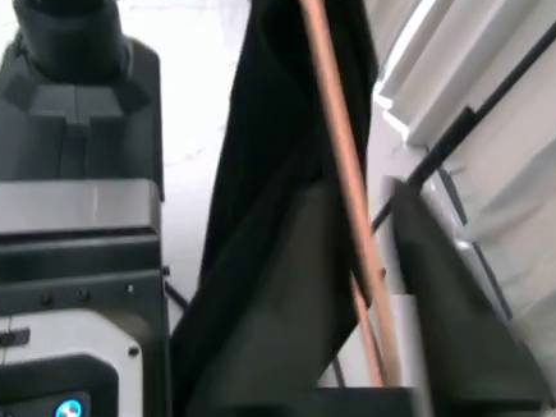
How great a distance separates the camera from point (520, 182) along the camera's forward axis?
141.5 cm

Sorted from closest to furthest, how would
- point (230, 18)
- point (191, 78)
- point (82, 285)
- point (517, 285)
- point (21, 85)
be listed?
point (82, 285)
point (21, 85)
point (517, 285)
point (191, 78)
point (230, 18)

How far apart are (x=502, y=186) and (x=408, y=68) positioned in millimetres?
757

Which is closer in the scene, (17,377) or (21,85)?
(17,377)

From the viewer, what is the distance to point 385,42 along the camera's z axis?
2.034m

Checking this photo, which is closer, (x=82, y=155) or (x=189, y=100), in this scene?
(x=82, y=155)

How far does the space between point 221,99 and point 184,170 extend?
40.4 centimetres

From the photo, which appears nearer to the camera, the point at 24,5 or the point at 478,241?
the point at 24,5

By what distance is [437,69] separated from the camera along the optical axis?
1.750 metres

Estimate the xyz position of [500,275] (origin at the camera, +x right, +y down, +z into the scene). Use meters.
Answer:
(0.870, 0.263, 1.525)

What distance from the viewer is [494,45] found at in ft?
4.952

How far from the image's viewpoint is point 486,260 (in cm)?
158.0

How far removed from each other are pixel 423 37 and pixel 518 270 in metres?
1.087

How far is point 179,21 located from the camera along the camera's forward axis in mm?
1890

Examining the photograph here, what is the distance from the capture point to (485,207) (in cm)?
153.7

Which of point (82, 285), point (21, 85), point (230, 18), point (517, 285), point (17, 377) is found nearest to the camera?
point (17, 377)

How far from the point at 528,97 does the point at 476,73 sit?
0.251 metres

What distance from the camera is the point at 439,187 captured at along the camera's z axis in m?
1.757

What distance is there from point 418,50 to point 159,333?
1850mm

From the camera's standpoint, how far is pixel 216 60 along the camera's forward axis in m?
1.805

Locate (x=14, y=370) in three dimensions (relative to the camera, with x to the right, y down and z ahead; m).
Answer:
(-0.179, 0.111, 0.307)

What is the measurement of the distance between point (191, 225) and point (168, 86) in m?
0.623

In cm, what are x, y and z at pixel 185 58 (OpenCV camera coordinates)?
(-37.5, -62.5, 176.1)
